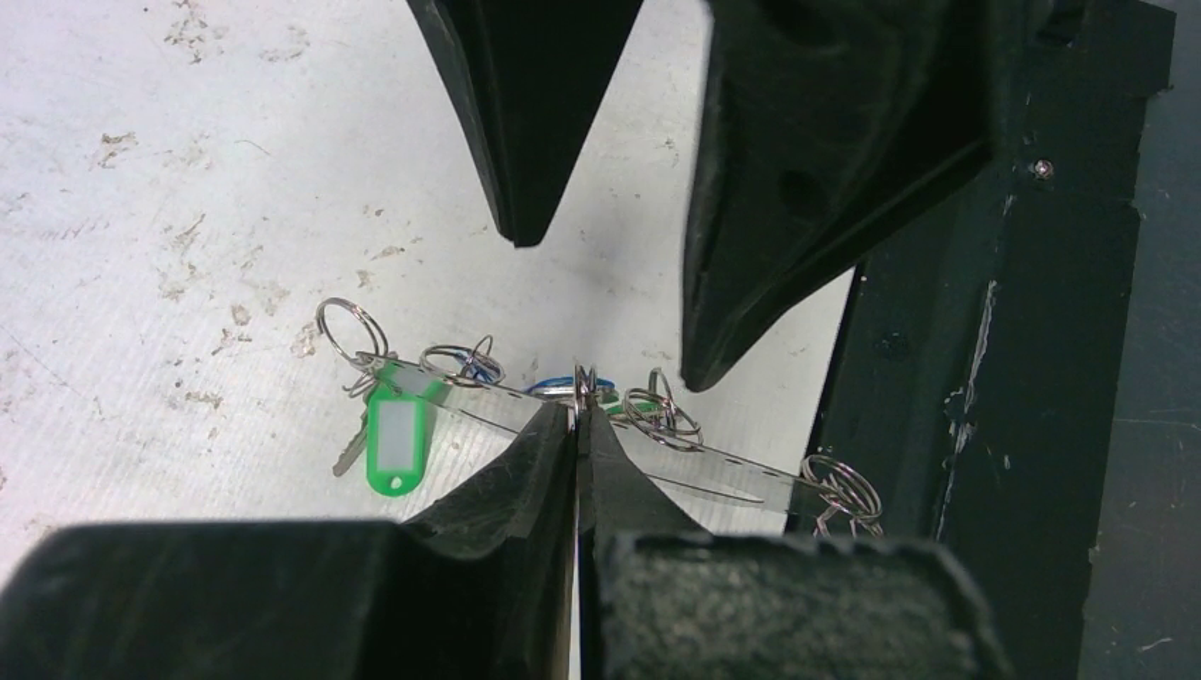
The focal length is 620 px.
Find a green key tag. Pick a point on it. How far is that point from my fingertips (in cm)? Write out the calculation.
Where the fingertips would meet: pixel (576, 417), depth ≈ 14.9 cm
Green key tag: pixel (398, 411), depth ≈ 25.6 cm
Ahead = object depth - fingertip depth = 25.6 - 14.9 = 10.7 cm
Right of the fingertips ≈ -7.8 cm
Down from the fingertips ≈ 1.0 cm
Total distance = √(ahead² + right² + down²) = √(10.7² + (-7.8)² + 1.0²) = 13.3 cm
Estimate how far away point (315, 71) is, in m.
0.30
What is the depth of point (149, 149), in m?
0.29
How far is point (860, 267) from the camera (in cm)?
29.9
